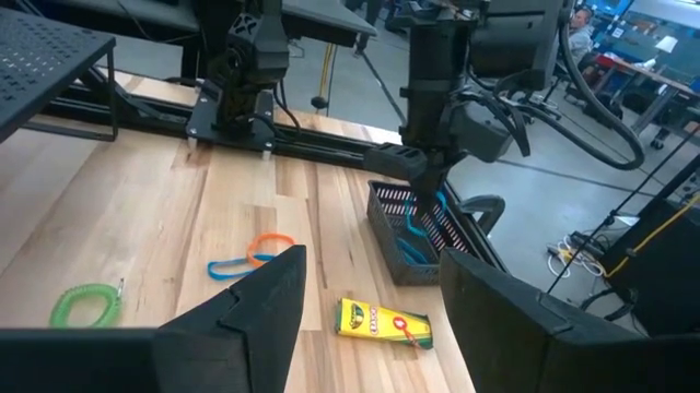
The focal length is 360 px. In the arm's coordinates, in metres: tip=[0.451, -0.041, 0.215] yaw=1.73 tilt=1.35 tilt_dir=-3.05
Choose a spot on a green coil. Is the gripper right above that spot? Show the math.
Green coil: pixel (85, 290)
Going straight down, the gripper lands: below the image
Offset right in the image ≈ -0.175 m
Offset up in the image ≈ 0.121 m
Image right, in the arm's axes = (cos(yaw), sin(yaw)) = (cos(1.73), sin(1.73)) = (-0.159, 0.987)
Image up, in the arm's axes = (-sin(yaw), cos(yaw)) = (-0.987, -0.159)
Move = offset right × image right + offset up × image up = -0.175 × (-0.159, 0.987) + 0.121 × (-0.987, -0.159) = (-0.092, -0.192) m
Goal = tip + move = (0.451, -0.041) + (-0.092, -0.192) = (0.359, -0.233) m
Length of the move = √((-0.092)² + (-0.192)²) = 0.213 m
Lined up (within 0.02 m)? 0.213 ≥ 0.02, so no
